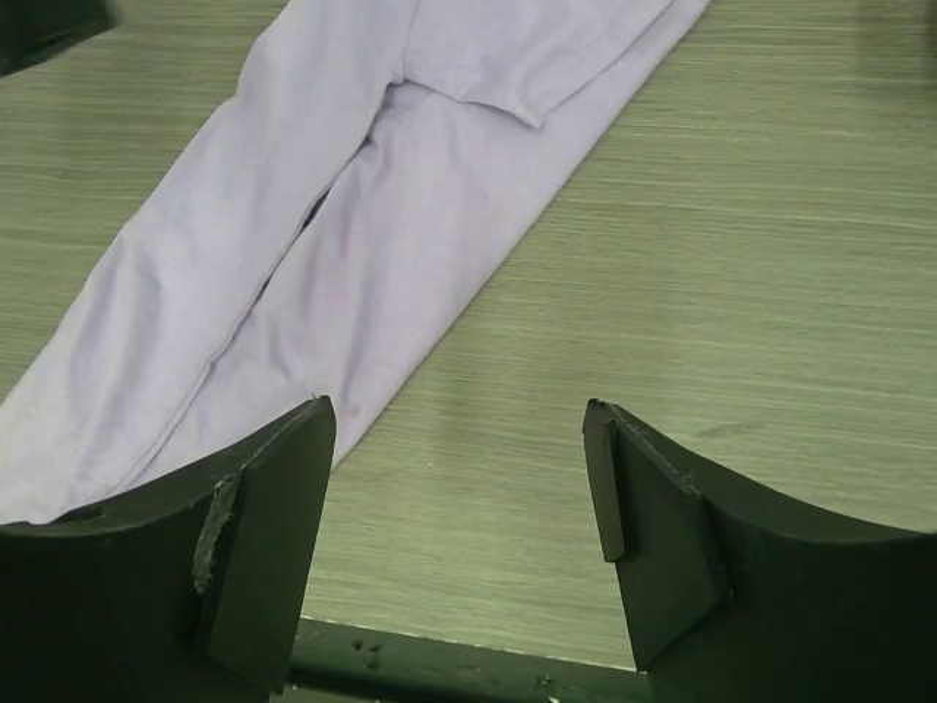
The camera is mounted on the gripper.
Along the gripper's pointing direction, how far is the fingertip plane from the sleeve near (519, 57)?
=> Approx. 304 mm.
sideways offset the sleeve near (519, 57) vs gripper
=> For the sleeve near (519, 57): 33 mm to the right.
